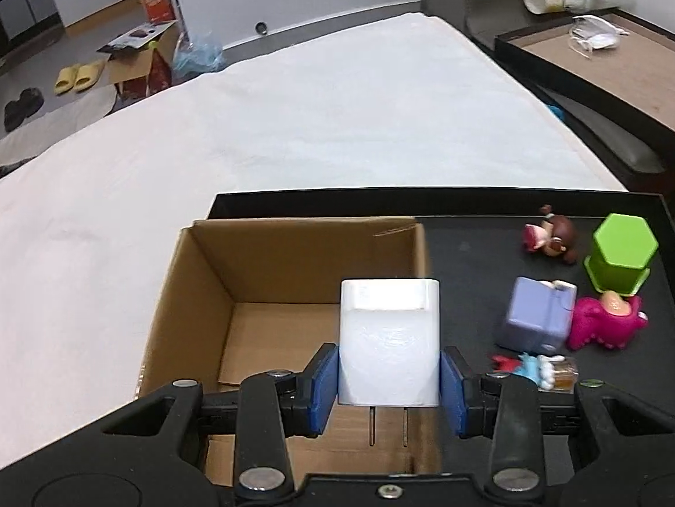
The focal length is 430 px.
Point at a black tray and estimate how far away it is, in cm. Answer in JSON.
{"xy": [667, 366], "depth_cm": 29.3}
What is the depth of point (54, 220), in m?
0.41
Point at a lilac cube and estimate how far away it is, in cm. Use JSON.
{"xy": [538, 321], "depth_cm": 27.7}
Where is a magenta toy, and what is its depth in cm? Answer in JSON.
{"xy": [609, 321], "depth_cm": 28.8}
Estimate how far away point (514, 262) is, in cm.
35.4
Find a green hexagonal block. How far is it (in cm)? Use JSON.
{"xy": [625, 247], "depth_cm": 29.5}
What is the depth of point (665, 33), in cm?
66.8
